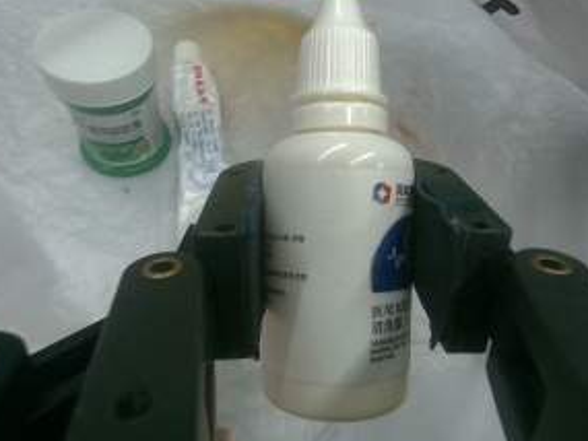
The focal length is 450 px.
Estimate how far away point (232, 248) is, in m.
0.064
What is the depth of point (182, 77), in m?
0.208
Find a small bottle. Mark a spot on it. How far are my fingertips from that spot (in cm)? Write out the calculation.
Where the fingertips would meet: pixel (329, 207), depth ≈ 10.8 cm
Small bottle: pixel (337, 170), depth ≈ 7.5 cm
Ahead = object depth - fingertip depth = 7.5 - 10.8 = -3.3 cm
Right of the fingertips ≈ 0.0 cm
Down from the fingertips ≈ -0.5 cm
Distance = √(ahead² + right² + down²) = √((-3.3)² + 0.0² + (-0.5)²) = 3.3 cm
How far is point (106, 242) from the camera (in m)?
0.179
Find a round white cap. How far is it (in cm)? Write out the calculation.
Location: (91, 46)
Edge pixels: (36, 58), (153, 58)
Span in the image = 153 - 36 = 117 px
True span ≈ 3.9 cm
Depth = focal length · true span / span in the image = 450 · 3.9 / 117 = 15.0 cm
